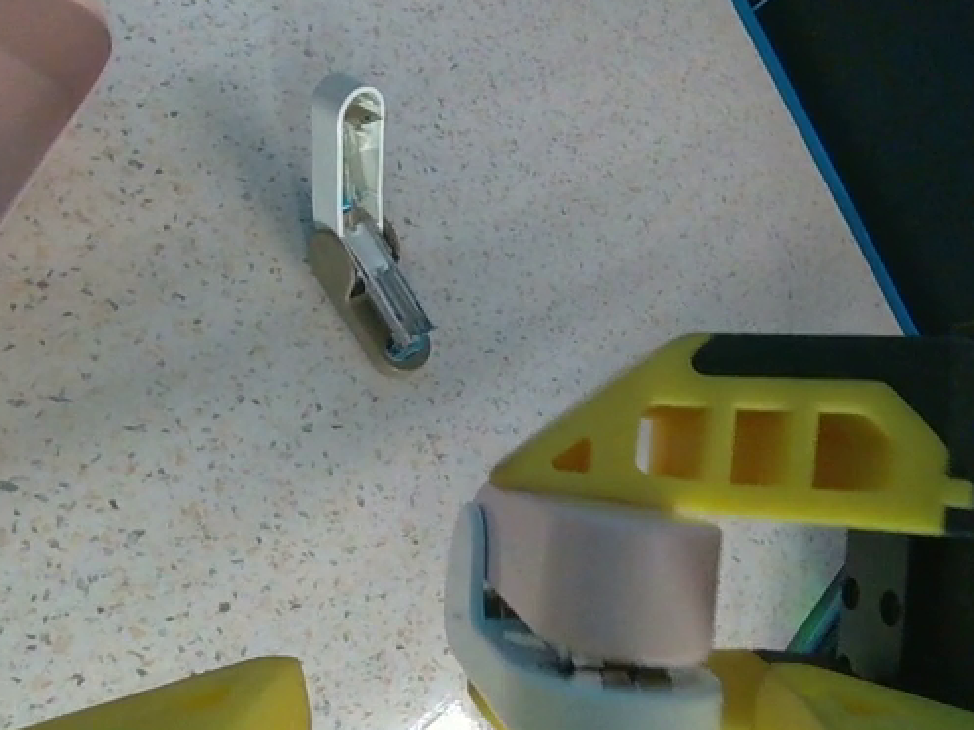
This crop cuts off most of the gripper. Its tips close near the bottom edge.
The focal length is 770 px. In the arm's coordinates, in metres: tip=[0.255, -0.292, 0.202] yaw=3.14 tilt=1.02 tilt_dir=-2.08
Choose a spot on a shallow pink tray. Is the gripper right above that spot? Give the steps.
Shallow pink tray: pixel (38, 34)
Going straight down, the gripper lands at: (506, 701)
Offset right in the image ≈ -0.075 m
Offset up in the image ≈ 0.204 m
Image right, in the arm's axes = (cos(yaw), sin(yaw)) = (cos(3.14), sin(3.14)) = (-1.000, 0.002)
Image up, in the arm's axes = (-sin(yaw), cos(yaw)) = (-0.002, -1.000)
Move = offset right * image right + offset up * image up = -0.075 * (-1.000, 0.002) + 0.204 * (-0.002, -1.000) = (0.075, -0.204) m
Target = tip + move = (0.255, -0.292) + (0.075, -0.204) = (0.330, -0.496) m
Distance to move = sqrt(0.075^2 + (-0.204)^2) = 0.217 m
Lined up (within 0.02 m)? 0.217 >= 0.02, so no
